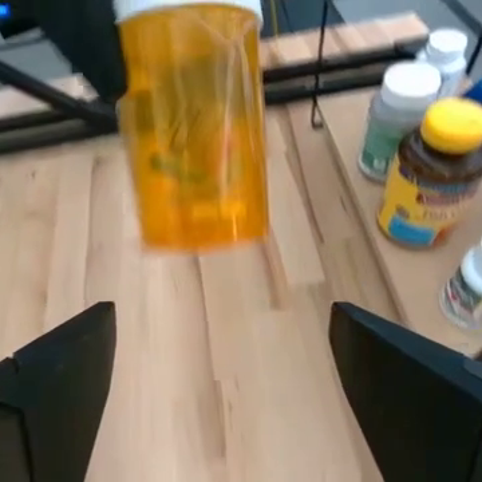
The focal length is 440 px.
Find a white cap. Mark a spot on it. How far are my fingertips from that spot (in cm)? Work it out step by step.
Where the fingertips would meet: at (229, 318), depth ≈ 10.9 cm
White cap: at (411, 78), depth ≈ 40.8 cm
Ahead = object depth − fingertip depth = 40.8 − 10.9 = 29.9 cm
Right of the fingertips ≈ 20.2 cm
Down from the fingertips ≈ -17.6 cm
Straight-line distance = √(ahead² + right² + down²) = √(29.9² + 20.2² + (-17.6)²) = 40.1 cm
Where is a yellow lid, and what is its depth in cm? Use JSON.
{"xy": [455, 122], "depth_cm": 34.1}
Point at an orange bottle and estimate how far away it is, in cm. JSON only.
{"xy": [192, 105], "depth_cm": 10.8}
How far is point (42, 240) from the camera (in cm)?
57.0
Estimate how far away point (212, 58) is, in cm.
10.5
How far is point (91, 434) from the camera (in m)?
0.088
